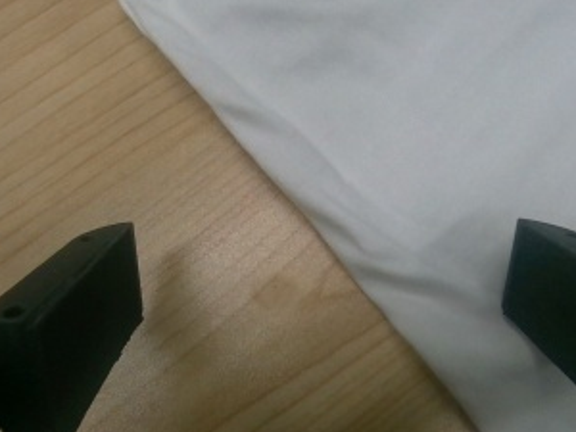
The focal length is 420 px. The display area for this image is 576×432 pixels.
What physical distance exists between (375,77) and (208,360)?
89mm

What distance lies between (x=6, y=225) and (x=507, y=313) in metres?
0.131

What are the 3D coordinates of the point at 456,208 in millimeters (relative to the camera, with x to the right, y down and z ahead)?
(43, -2, 109)

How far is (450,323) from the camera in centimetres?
10.2

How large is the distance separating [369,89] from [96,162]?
0.080 m

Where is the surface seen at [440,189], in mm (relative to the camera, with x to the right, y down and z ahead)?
(40, -7, 110)

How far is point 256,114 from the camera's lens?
11.7 cm

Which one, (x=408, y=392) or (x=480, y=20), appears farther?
(x=480, y=20)

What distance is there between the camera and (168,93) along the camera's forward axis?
120mm

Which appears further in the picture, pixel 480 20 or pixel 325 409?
pixel 480 20

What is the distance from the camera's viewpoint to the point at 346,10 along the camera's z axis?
124 mm

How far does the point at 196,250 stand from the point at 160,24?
7.1 centimetres

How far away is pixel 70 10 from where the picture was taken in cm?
12.8

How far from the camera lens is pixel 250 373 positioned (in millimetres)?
101

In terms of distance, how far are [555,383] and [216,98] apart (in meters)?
0.106

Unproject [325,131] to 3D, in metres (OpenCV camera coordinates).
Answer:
(0.010, -0.023, 0.115)

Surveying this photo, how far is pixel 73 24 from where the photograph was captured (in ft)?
0.416

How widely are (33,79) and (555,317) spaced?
146 millimetres

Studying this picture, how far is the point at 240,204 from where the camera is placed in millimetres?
111

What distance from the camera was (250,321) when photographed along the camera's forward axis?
0.341 ft
